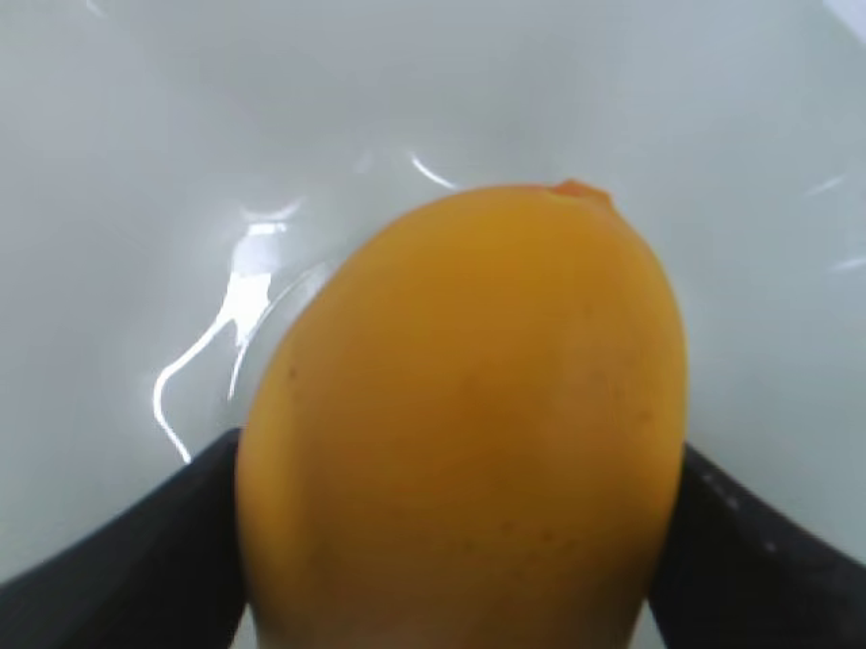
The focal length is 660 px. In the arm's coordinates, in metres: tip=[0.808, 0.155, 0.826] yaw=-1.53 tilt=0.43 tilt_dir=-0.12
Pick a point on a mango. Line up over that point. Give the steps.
Mango: pixel (468, 419)
Where the gripper would land: (448, 496)
Error right in the image ≈ -0.002 m
Error up in the image ≈ 0.019 m
Image right, in the arm's axes = (cos(yaw), sin(yaw)) = (cos(-1.53), sin(-1.53)) = (0.041, -0.999)
Image up, in the arm's axes = (-sin(yaw), cos(yaw)) = (0.999, 0.041)
Move = error right × image right + error up × image up = -0.002 × (0.041, -0.999) + 0.019 × (0.999, 0.041) = (0.019, 0.003) m
New position = tip + move = (0.808, 0.155) + (0.019, 0.003) = (0.827, 0.158) m
Length of the move = √(0.019² + 0.003²) = 0.019 m
Lined up already (within 0.02 m)? 0.019 < 0.02, so yes
